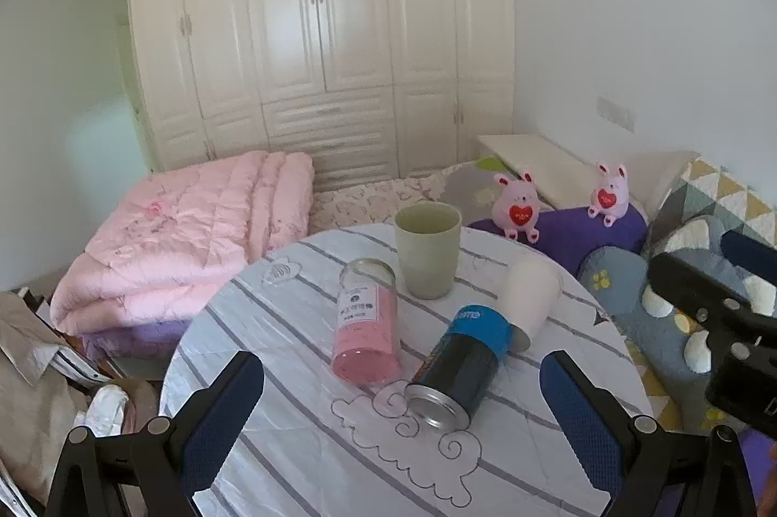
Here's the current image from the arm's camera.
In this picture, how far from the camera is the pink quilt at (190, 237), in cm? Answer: 89.5 centimeters.
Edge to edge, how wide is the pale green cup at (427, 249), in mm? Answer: 71 millimeters.
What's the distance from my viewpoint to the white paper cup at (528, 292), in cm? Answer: 33.6 centimeters.
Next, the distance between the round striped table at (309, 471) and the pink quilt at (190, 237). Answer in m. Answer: 0.901 meters.
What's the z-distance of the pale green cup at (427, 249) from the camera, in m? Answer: 0.366 meters.
